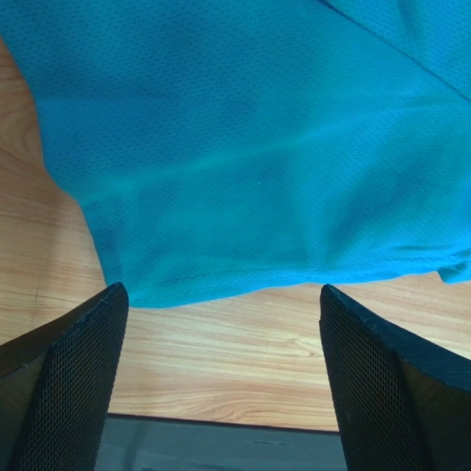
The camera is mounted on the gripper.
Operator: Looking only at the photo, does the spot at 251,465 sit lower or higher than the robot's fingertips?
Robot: lower
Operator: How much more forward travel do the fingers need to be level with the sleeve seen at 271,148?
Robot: 0.029 m
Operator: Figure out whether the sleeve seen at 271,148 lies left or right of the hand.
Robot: right
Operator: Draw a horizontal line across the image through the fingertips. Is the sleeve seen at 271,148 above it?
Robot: yes
